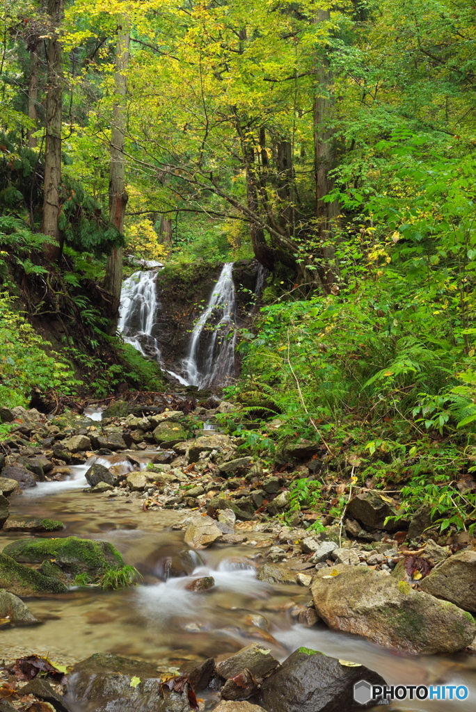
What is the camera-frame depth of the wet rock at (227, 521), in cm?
528.5
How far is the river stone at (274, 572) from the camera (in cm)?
412.1
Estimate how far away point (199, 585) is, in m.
4.105
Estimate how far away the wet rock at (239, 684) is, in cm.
264.6
